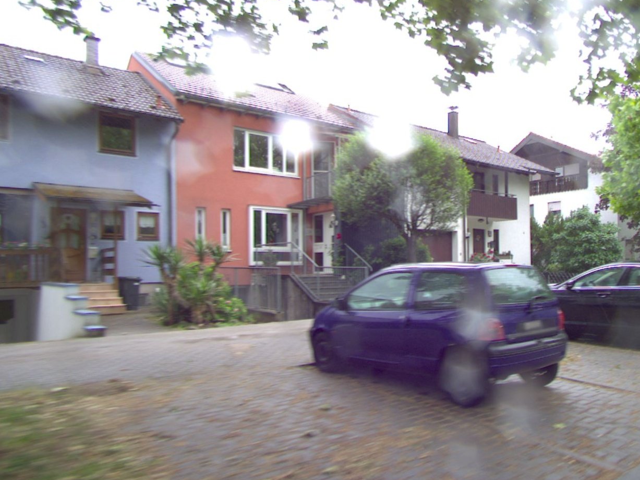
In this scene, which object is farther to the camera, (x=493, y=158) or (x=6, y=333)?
(x=493, y=158)

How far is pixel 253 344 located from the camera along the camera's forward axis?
8.52 meters

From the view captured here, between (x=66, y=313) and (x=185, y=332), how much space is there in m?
3.30

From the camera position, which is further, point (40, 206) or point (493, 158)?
point (493, 158)

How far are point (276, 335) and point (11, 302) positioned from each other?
1190 cm

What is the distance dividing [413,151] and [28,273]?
1109cm

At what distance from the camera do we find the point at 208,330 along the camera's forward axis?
10338 millimetres

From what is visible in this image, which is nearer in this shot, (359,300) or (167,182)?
(359,300)

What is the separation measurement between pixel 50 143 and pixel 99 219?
2366 mm

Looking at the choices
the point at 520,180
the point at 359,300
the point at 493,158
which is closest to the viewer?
the point at 359,300

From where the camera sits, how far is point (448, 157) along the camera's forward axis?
16.8m

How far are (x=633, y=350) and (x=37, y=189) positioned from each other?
1509 centimetres

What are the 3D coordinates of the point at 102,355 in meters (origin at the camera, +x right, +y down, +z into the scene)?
(-3.13, 1.62, 7.80)

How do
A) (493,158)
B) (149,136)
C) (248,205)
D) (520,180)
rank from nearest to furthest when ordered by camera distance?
(149,136) → (248,205) → (493,158) → (520,180)

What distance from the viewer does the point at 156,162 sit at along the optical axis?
17.2m

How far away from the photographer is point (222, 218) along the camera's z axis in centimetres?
1986

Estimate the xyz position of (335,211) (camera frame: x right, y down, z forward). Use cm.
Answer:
(57, -97, 1858)

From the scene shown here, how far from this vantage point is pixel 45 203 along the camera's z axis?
50.7 ft

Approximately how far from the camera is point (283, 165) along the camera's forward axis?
781 inches

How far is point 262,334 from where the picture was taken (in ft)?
31.8

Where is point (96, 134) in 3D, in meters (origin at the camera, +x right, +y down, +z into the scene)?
(-6.60, -3.02, 16.27)

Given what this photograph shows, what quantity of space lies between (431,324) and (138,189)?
13502 millimetres

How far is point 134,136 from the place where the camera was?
16922 mm
